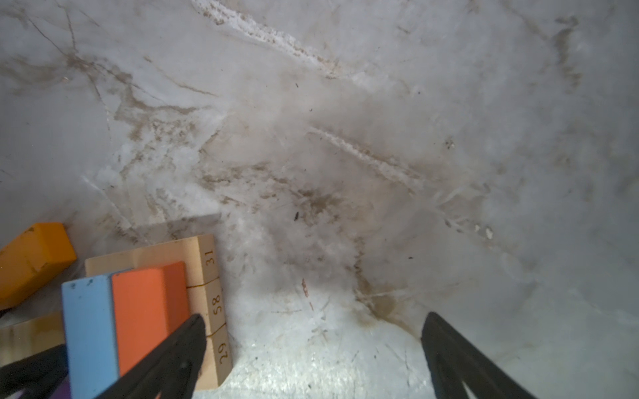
The alignment correction needed for the orange-red block at (x=149, y=291) in the end effector's frame is 3 inches left and 0 inches up.
Judging by eye, the orange-red block at (x=149, y=291) is 4 inches from the camera.
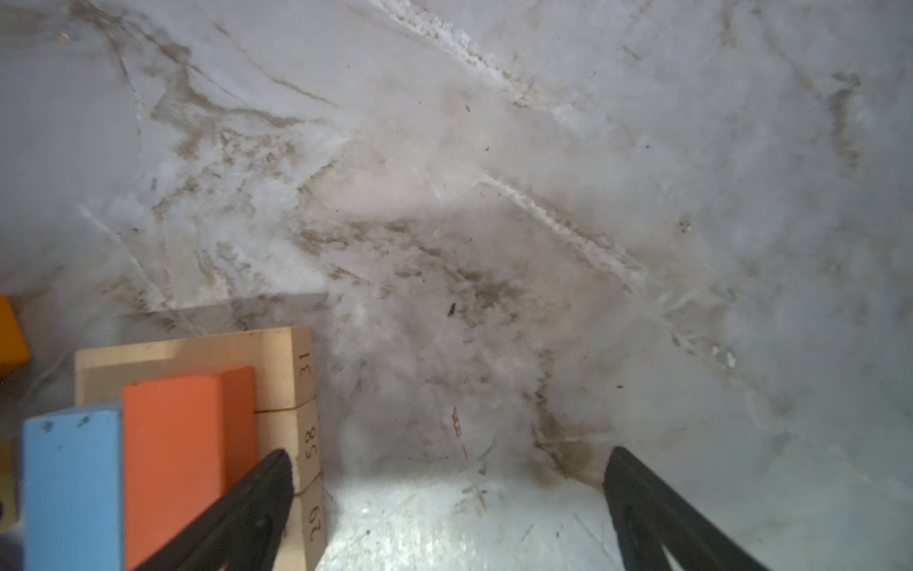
The alignment correction needed for the light blue block at (x=71, y=441) in the end effector's frame is 4 inches left and 0 inches up.
Judging by eye, the light blue block at (x=71, y=441) is 4 inches from the camera.
